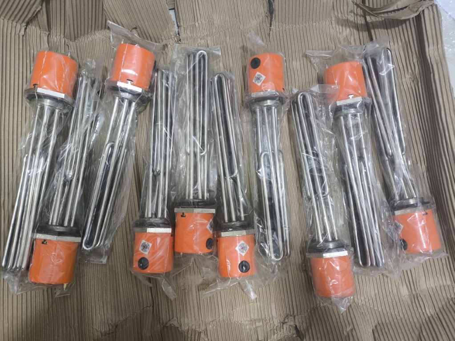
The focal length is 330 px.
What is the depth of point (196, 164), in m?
0.56
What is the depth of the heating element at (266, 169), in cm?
60.5
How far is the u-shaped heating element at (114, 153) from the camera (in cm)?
60.2
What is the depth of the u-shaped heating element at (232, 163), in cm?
59.7
